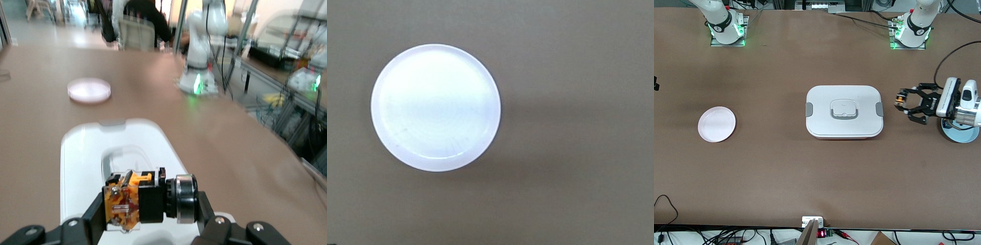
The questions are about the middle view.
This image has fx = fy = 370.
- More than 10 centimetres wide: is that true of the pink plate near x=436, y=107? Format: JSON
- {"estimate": true}
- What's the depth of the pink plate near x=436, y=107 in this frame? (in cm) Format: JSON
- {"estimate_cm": 54.5}
